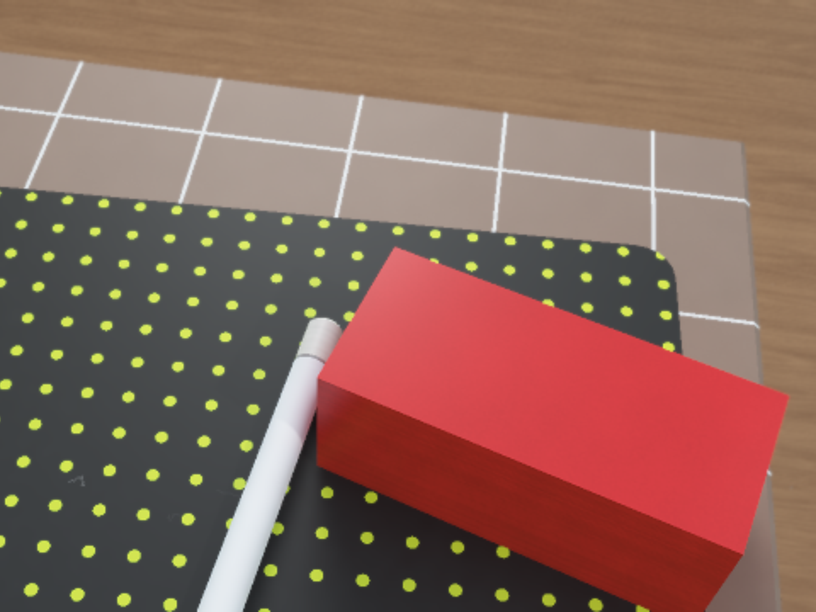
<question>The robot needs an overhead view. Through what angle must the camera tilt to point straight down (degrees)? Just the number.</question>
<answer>37</answer>
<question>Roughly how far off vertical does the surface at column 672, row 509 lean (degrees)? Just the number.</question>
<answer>90</answer>
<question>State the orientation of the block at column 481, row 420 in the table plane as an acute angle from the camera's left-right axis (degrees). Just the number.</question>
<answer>24</answer>
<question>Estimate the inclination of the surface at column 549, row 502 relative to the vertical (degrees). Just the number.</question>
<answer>0</answer>
